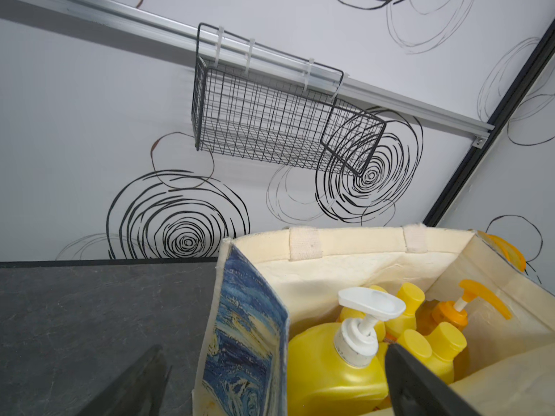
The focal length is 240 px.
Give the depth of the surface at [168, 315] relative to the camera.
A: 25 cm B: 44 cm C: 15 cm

B

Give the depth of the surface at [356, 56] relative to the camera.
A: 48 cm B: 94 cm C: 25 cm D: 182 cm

A

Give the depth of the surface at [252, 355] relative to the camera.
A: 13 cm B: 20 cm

B

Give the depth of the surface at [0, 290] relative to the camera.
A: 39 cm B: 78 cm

A

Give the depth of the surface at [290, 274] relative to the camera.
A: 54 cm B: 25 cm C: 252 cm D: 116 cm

B

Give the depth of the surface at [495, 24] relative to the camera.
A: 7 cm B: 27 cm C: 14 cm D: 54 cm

D

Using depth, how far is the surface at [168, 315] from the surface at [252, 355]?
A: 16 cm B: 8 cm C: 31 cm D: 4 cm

C

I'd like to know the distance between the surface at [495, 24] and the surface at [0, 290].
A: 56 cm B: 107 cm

B

